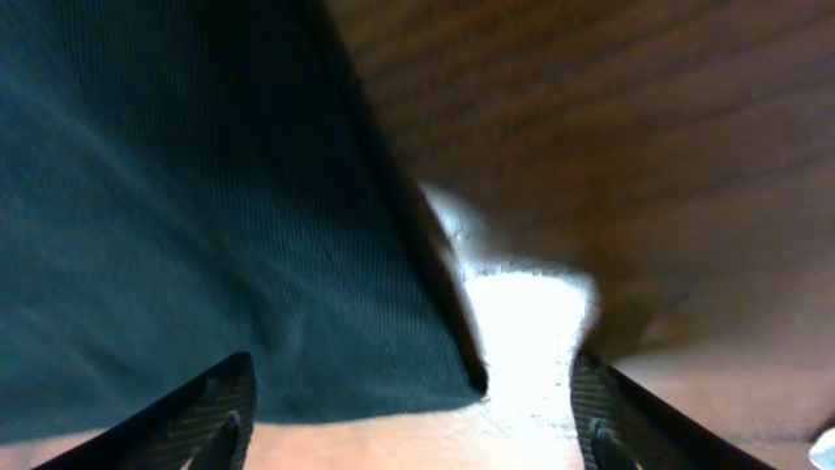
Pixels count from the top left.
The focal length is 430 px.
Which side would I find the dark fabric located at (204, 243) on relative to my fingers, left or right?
Relative to the gripper, the dark fabric located at (204, 243) is on the left.
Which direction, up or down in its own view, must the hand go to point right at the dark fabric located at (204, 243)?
For pointing at the dark fabric located at (204, 243), the required shift in the wrist image is up.
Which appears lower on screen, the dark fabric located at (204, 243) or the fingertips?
The fingertips are lower in the picture.
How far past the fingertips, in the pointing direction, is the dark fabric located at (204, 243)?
Projected onto the approach axis, the distance from the fingertips to the dark fabric located at (204, 243) comes to 1.2 cm.
